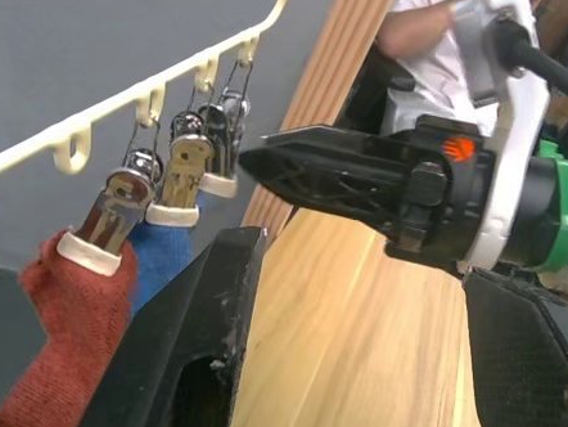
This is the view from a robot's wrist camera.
Prompt: Determine whether point (509, 297) is positioned at a distance of less than 4 cm from the camera. Write 1 for yes and 0 for no.
Response: 0

Prompt: Estimate depth: point (216, 255). Give it in centimetres.
Response: 8.3

Prompt: distance camera point (431, 346)
Give it in centimetres.
Response: 53.2

Prompt: Okay, point (458, 356) versus point (359, 216): which one's closer to the camera?
Response: point (359, 216)

Prompt: the depth at point (388, 147) (centimetres)?
Response: 19.7

Prompt: Estimate depth: point (501, 85). Give it in centimetres.
Response: 16.9

